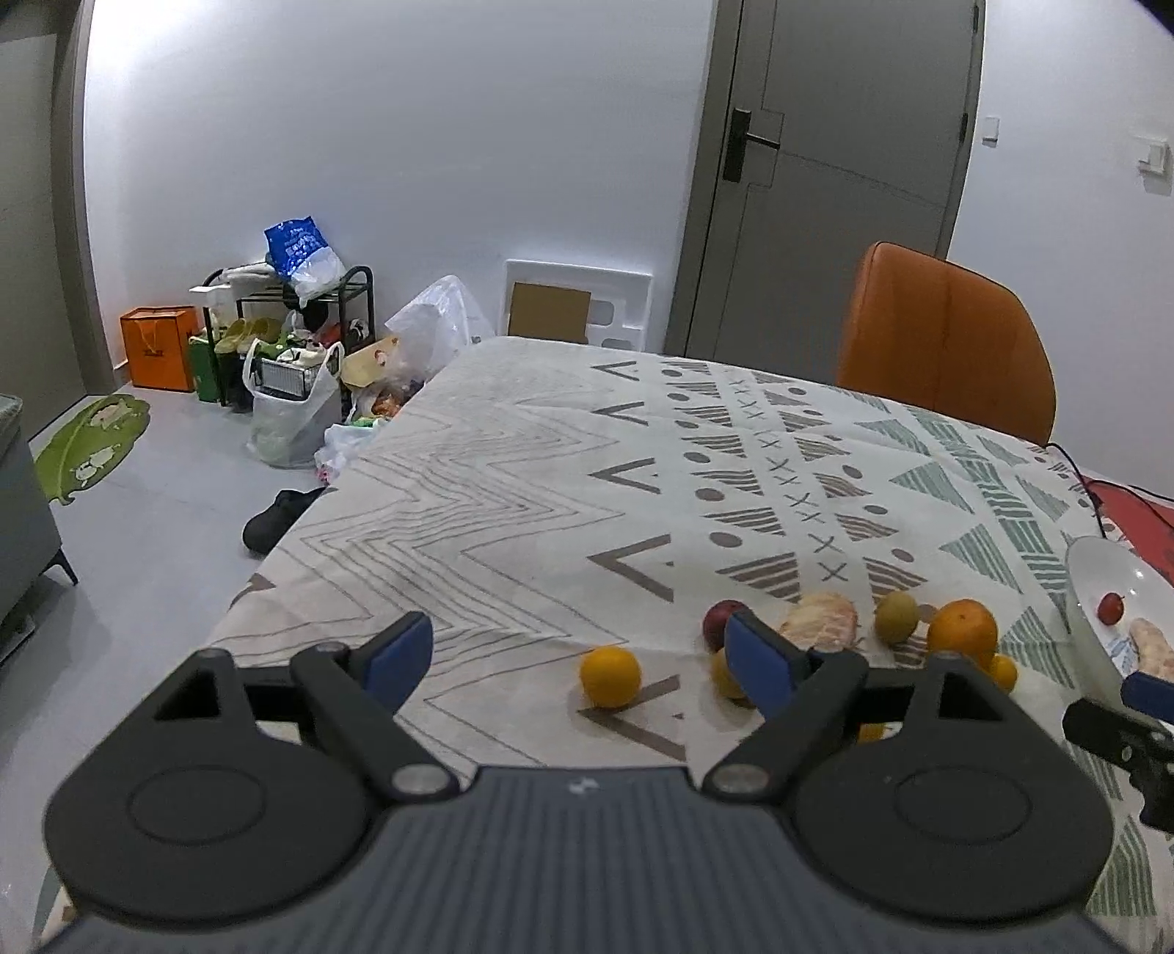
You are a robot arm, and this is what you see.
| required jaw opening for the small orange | 2.5 cm |
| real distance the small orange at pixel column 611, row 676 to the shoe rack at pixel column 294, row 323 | 177.7 cm |
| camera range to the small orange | 20.2 cm |
